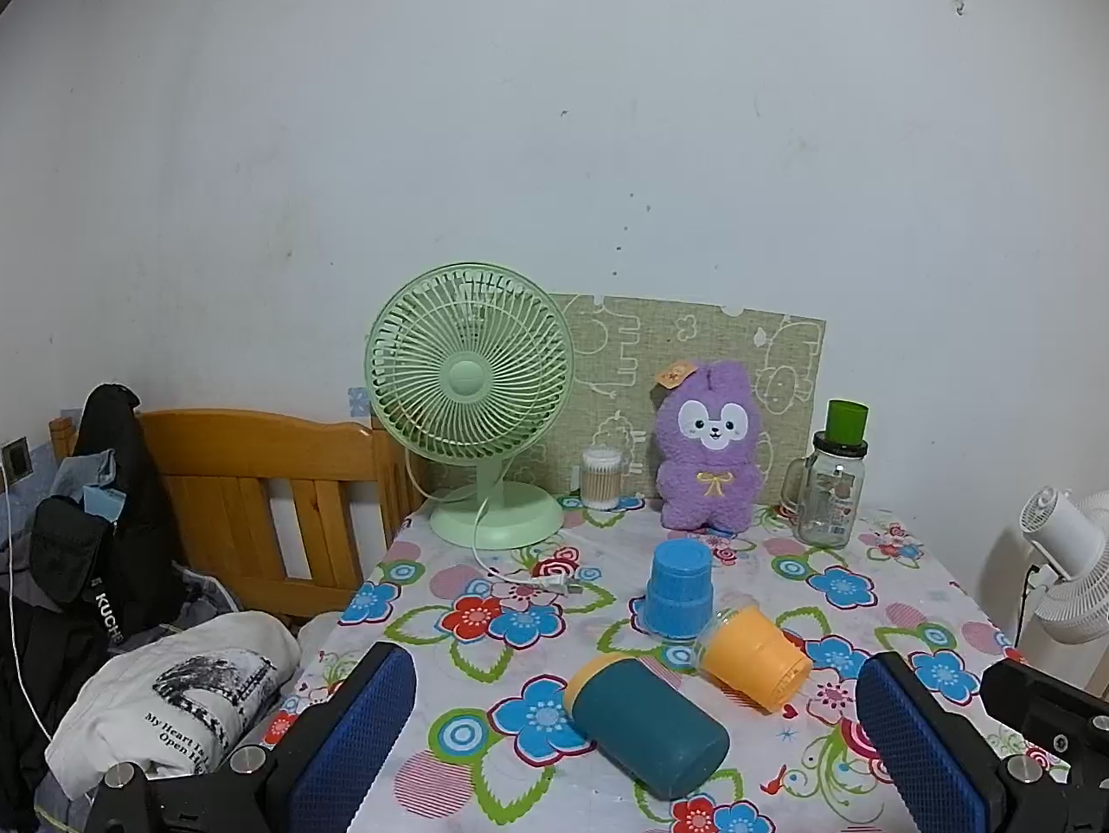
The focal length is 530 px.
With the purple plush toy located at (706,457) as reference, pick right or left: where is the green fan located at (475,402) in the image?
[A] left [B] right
[A] left
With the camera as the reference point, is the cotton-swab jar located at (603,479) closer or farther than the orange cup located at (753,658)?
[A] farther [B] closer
[A] farther
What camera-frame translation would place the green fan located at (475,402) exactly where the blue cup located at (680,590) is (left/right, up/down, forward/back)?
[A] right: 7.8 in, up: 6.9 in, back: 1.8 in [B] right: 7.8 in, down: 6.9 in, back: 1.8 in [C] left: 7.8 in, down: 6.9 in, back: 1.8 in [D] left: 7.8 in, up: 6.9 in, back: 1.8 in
[B] right: 7.8 in, down: 6.9 in, back: 1.8 in
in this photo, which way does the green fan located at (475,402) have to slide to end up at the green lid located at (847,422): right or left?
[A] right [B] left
[A] right
